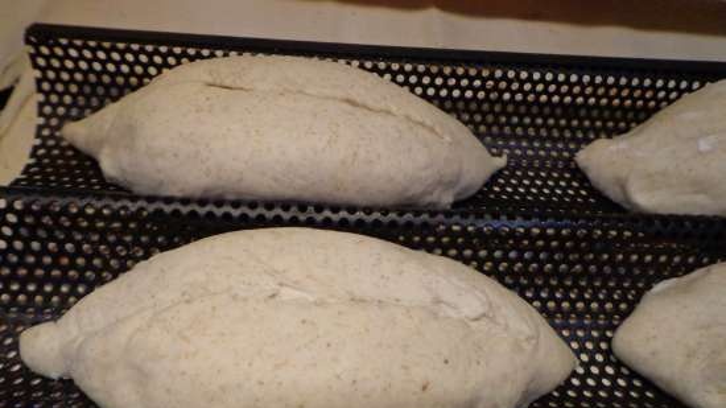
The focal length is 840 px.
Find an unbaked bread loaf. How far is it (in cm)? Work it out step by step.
Pixel: (284, 136)
Opposite edges: (66, 124), (502, 160)
Size in pixels = sqrt((502 - 66)^2 + (160 - 124)^2) = 437 px
True size: about 16.8 cm
Distance = focal length * true size / size in pixels = 840 * 16.8 / 437 = 32.3 cm
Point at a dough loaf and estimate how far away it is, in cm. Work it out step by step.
Pixel: (301, 332)
Opposite edges: (24, 332), (570, 351)
Size in pixels = sqrt((570 - 24)^2 + (351 - 332)^2) = 546 px
True size: about 18.0 cm
Distance = focal length * true size / size in pixels = 840 * 18.0 / 546 = 27.7 cm
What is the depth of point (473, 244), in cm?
32.0
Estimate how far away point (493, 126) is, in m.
0.388
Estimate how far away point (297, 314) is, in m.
0.272
